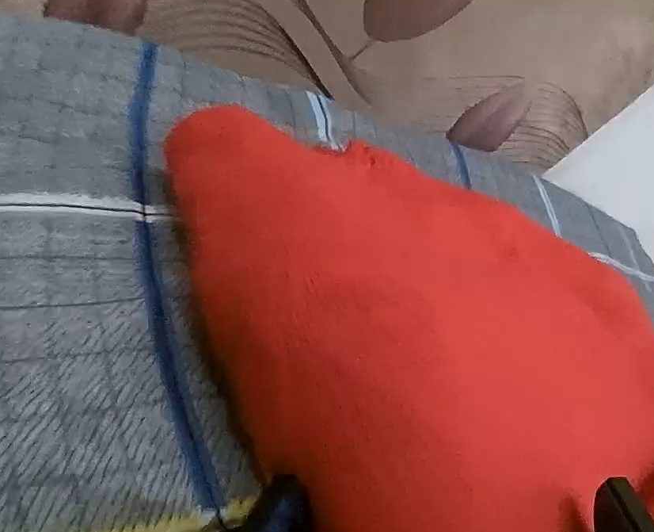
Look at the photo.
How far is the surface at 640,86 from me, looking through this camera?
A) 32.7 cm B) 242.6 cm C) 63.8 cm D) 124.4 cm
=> A
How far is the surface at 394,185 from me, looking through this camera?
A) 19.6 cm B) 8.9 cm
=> A
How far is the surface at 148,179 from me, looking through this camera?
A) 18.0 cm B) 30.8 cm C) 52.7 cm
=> A
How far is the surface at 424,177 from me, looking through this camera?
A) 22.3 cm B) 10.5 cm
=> A
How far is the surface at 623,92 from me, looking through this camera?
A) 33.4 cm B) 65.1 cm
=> A
